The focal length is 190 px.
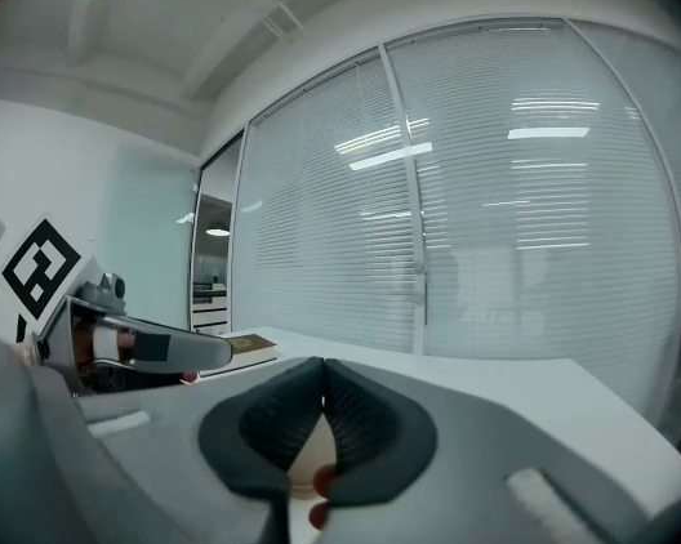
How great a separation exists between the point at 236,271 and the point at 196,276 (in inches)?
47.36

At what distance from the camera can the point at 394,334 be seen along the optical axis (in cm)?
66.1

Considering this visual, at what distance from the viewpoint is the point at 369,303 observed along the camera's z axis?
0.713 m

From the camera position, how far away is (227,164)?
5.430ft

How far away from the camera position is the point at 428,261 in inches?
24.29

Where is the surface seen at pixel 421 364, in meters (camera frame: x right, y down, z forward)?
(0.236, 0.269, 0.524)

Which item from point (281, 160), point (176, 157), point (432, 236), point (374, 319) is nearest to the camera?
point (432, 236)

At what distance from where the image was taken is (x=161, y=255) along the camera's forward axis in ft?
4.939

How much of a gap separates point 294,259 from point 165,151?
7.136 ft

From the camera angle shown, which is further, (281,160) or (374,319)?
(281,160)

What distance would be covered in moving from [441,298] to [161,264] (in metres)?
2.317

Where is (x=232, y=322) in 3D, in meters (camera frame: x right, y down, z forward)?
(-0.712, 0.349, 1.167)

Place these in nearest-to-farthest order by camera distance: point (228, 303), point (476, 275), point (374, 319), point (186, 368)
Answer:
point (186, 368)
point (476, 275)
point (374, 319)
point (228, 303)

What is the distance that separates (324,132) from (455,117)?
24.82 inches

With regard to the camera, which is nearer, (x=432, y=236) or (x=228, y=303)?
(x=432, y=236)

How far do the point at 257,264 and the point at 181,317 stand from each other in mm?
1457

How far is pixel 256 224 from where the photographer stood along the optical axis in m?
1.087

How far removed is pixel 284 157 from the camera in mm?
1010

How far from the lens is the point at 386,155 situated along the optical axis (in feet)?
2.290

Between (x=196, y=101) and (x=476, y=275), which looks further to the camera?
(x=196, y=101)

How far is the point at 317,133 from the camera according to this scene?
0.892 m

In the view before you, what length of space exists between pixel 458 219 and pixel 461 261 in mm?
135

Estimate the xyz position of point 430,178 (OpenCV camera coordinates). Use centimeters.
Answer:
(32.3, -32.7, 61.9)
